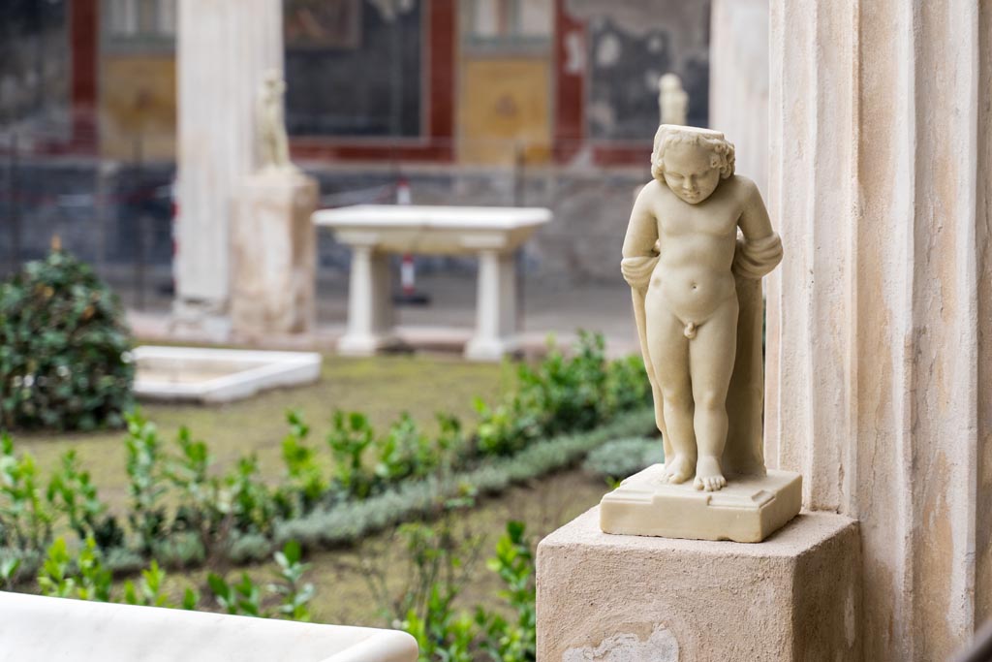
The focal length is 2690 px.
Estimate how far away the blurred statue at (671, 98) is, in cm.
1800.5
